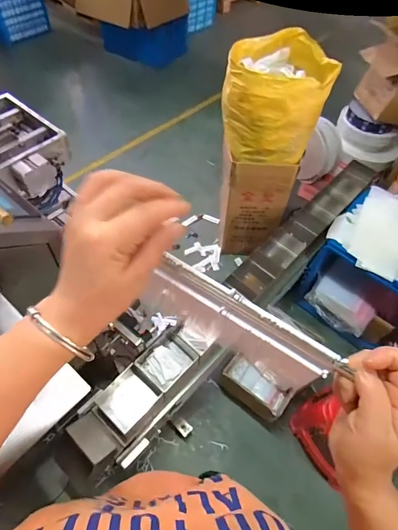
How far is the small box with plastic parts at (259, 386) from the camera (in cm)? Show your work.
Endpoints: (223, 369), (284, 409)
Physical size ≈ 27.6 cm
Size in the image = √((284 - 223)² + (409 - 369)²) = 73 px
Focal length ≈ 350 px
Distance = focal length × physical size / size in the image = 350 × 27.6 / 73 = 132.3 cm
